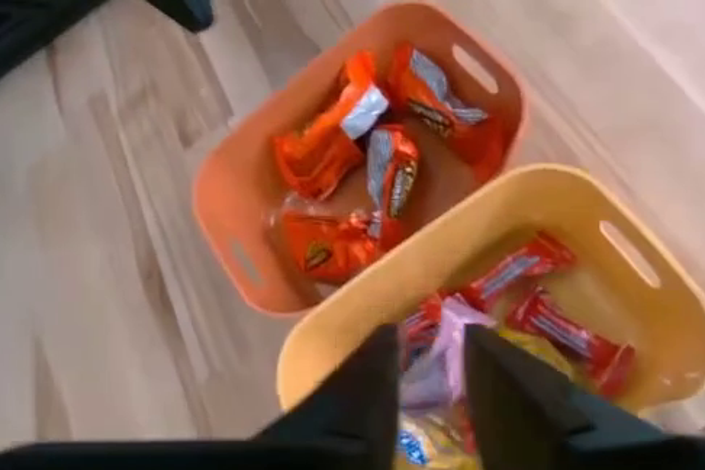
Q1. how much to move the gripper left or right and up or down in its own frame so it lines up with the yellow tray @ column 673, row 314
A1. Right by 3.8 inches and down by 1.0 inches.

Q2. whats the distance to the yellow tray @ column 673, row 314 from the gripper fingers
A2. 4.7 inches.

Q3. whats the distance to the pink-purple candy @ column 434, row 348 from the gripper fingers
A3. 4.4 inches.

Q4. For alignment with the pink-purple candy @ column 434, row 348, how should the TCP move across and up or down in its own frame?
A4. Right by 0.4 inches and down by 2.3 inches.

